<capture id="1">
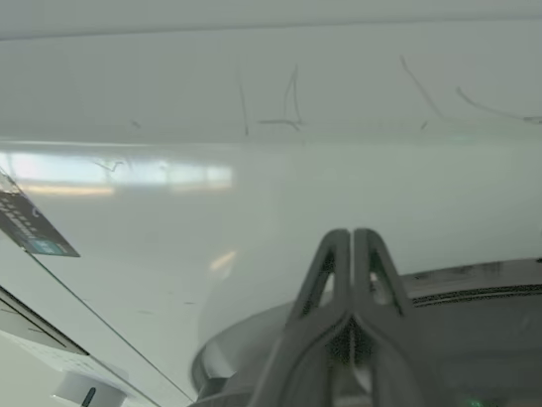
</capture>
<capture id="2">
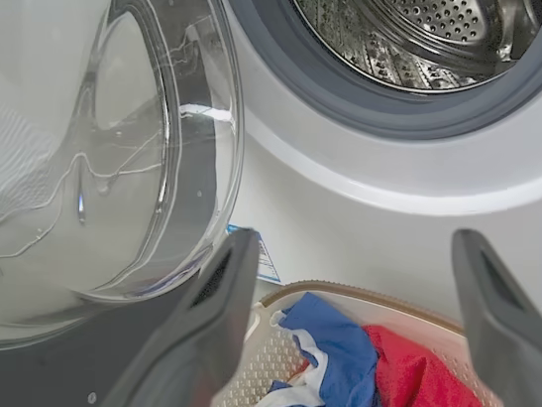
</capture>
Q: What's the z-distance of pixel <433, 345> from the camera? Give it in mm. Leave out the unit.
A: 500
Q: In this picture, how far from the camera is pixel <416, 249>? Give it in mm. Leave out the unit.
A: 541
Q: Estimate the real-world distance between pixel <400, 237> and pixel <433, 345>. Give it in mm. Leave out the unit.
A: 124
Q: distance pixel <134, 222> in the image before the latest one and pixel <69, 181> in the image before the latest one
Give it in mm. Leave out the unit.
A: 26
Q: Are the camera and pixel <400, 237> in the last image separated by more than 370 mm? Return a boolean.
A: true
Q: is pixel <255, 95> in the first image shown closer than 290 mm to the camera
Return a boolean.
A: true
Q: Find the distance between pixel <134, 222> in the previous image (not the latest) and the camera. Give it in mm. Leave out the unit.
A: 184
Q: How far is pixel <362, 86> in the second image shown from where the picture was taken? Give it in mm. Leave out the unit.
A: 521
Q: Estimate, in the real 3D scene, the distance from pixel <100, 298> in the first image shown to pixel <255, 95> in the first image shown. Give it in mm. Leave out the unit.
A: 140
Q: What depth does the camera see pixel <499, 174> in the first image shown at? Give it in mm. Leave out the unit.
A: 139
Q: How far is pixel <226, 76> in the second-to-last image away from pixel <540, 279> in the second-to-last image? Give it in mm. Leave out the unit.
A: 131
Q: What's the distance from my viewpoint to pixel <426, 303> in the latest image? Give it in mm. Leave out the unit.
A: 591
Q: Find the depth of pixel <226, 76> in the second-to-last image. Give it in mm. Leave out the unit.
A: 163
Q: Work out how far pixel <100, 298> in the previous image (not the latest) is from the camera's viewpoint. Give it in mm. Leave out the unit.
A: 244
